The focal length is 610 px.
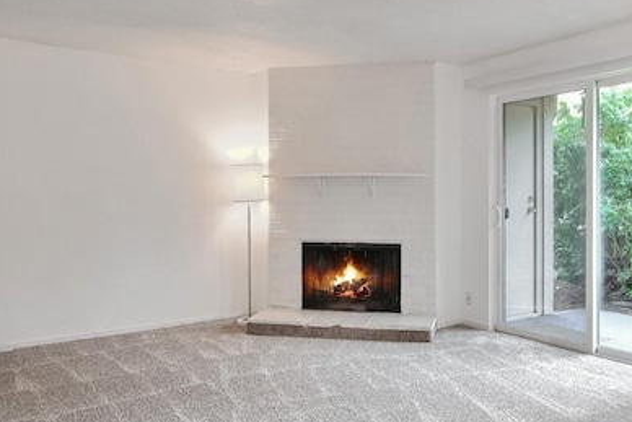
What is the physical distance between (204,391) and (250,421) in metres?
0.58

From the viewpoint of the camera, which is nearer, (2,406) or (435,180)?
(2,406)

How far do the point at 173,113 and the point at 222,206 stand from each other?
0.93 meters

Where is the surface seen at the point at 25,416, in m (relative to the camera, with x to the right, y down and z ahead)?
(-1.49, 1.06, 3.37)

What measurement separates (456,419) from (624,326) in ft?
6.08

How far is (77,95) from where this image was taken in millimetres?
4996

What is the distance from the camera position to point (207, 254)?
5.63 metres

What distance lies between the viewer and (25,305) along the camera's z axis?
4.86 m

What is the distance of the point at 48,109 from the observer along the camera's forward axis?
16.0ft

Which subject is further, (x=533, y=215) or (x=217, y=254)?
(x=217, y=254)

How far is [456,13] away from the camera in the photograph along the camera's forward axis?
3.75m

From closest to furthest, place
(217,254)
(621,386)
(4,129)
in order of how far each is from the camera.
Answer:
(621,386)
(4,129)
(217,254)

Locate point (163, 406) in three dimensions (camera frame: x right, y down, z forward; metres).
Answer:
(-0.81, 1.06, 3.44)

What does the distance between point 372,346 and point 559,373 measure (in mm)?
1411

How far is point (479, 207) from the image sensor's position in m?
5.15

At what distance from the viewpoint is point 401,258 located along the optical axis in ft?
17.3

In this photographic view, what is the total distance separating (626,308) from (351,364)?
6.53ft

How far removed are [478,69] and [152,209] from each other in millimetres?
3026

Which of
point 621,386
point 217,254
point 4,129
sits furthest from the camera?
point 217,254

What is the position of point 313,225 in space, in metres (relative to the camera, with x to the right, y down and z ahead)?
(-0.01, 0.13, 5.45)

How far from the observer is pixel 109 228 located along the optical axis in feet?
16.9

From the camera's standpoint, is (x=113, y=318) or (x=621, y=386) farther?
(x=113, y=318)

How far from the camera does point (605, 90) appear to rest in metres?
4.16
